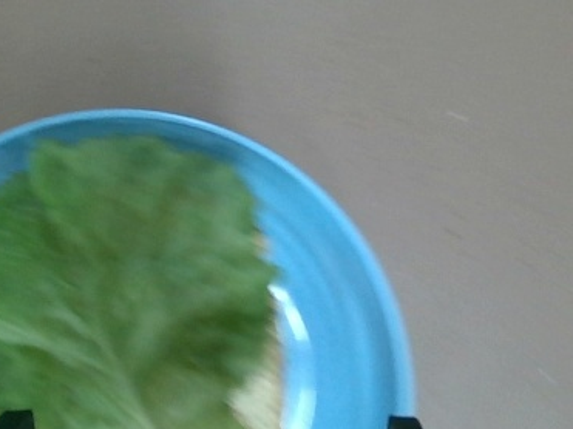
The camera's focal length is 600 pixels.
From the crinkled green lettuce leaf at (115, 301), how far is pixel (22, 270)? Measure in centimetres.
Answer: 3.1 centimetres
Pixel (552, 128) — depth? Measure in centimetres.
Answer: 24.7 centimetres
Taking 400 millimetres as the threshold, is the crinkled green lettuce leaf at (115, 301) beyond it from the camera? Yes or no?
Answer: no
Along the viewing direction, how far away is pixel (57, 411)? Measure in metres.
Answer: 0.181 metres
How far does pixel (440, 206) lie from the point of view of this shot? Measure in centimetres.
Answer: 23.9 centimetres
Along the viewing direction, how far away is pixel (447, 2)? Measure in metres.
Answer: 0.248 metres
